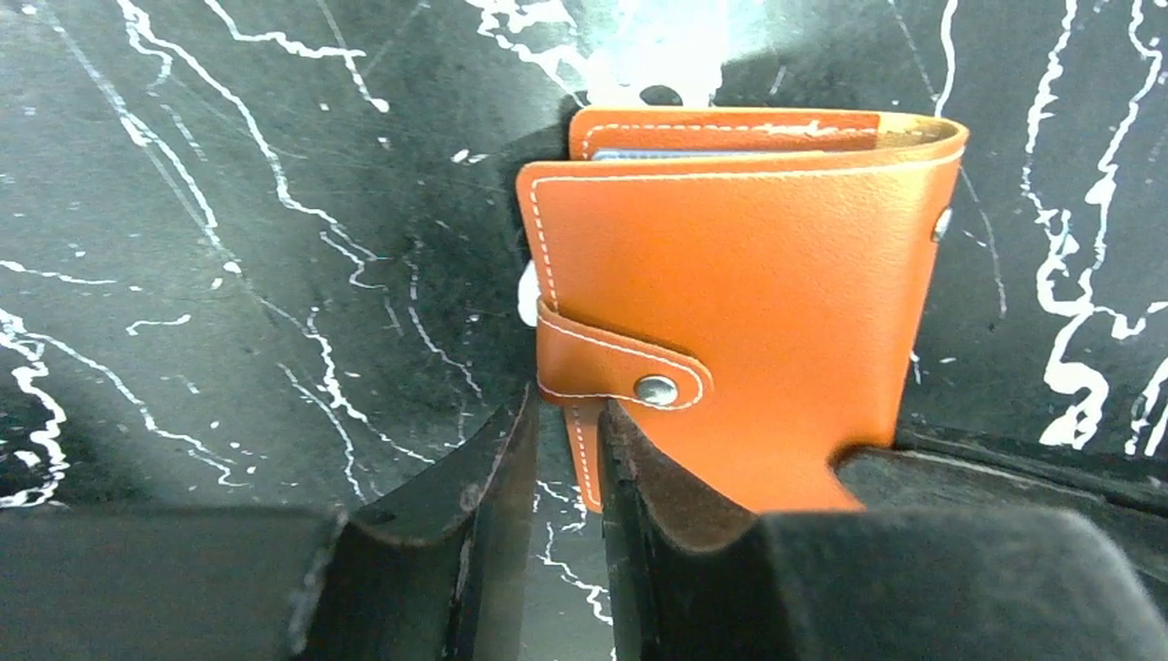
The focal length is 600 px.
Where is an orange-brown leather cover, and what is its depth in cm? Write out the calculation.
Location: (736, 267)
Edges: (540, 309), (920, 309)
Size in the image = 920 - 540 = 380 px
Physical size ~ 7.9 cm
Distance from the camera = focal length * physical size / size in the image = 600 * 7.9 / 380 = 12.5 cm
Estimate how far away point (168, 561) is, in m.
0.03
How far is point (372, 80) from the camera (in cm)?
11.1
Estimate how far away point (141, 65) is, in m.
0.10
